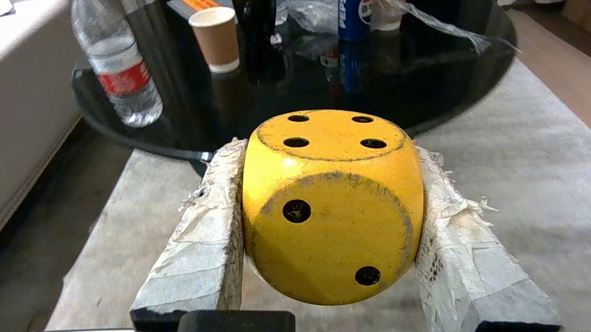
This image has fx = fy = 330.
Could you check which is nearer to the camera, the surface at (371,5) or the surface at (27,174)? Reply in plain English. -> Pretty sure it's the surface at (371,5).
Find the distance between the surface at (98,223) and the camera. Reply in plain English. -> Maybe 95.5 centimeters.
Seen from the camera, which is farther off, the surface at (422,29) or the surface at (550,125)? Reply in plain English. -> The surface at (550,125) is the more distant one.
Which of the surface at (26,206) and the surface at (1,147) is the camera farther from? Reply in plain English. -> It would be the surface at (26,206).
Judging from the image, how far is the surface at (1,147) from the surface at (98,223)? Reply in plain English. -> About 29.7 centimeters apart.
